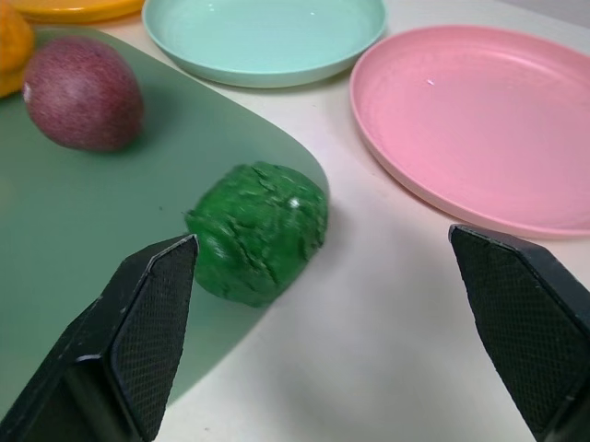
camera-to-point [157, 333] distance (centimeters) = 7.2
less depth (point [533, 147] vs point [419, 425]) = point [419, 425]
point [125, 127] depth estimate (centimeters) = 19.7
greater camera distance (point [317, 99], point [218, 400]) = point [317, 99]
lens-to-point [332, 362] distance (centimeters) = 16.0
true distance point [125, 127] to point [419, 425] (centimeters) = 20.1
